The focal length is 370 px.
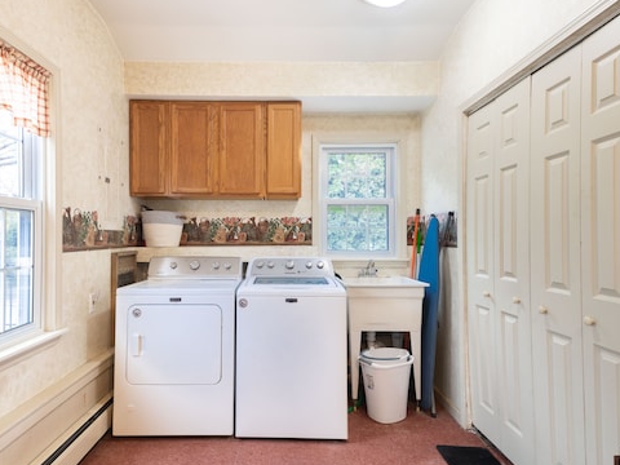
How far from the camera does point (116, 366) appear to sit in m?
2.07

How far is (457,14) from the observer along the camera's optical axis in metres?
2.51

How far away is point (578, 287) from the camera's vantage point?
1572mm

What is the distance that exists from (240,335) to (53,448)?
1077 mm

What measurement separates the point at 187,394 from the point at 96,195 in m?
1.37

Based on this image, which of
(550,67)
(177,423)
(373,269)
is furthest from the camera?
(373,269)

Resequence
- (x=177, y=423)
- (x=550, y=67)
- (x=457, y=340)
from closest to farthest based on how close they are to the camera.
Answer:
(x=550, y=67), (x=177, y=423), (x=457, y=340)

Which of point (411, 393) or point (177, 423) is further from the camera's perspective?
point (411, 393)

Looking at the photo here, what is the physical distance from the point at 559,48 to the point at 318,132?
1.82 metres

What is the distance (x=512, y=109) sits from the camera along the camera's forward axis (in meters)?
2.04

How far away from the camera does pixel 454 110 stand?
8.62ft

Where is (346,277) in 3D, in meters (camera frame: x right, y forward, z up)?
(0.30, 3.14, -0.38)

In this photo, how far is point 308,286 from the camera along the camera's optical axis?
7.65ft

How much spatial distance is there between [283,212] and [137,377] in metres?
1.71

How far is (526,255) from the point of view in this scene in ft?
6.19

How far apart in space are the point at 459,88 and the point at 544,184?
108 centimetres

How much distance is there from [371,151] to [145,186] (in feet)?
6.39

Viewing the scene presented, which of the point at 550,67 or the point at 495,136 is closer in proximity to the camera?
the point at 550,67

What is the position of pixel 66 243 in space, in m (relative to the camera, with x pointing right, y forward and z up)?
(-1.34, 1.87, -0.06)

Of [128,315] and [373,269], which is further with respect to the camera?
[373,269]

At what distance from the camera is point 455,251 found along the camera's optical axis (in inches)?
101

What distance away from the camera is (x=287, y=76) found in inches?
110

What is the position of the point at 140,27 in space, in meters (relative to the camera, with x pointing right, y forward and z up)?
(-1.16, 2.45, 1.39)
